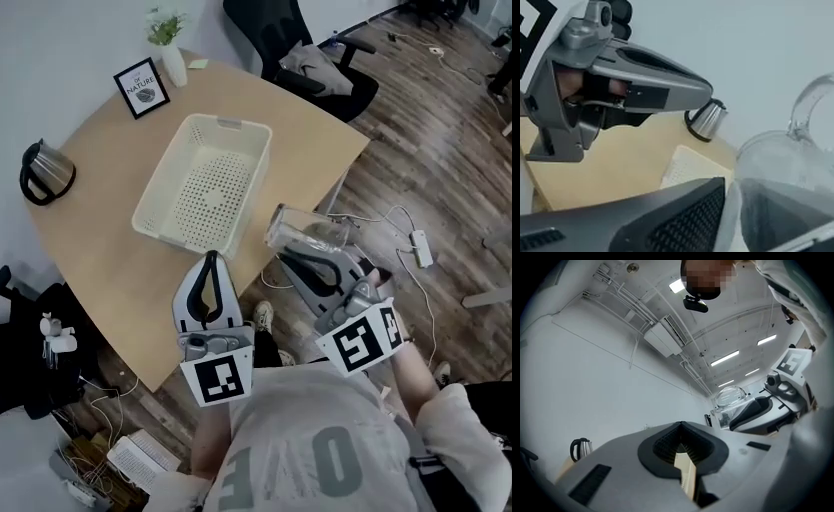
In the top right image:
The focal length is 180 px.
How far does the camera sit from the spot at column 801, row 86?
91.0 centimetres.

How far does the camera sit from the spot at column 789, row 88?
94.9 centimetres.

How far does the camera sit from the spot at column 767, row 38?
97.9 centimetres.

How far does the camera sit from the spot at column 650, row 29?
139.8 centimetres.

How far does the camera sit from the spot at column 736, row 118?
112.8 centimetres.

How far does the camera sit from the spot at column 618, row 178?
51.9 centimetres.

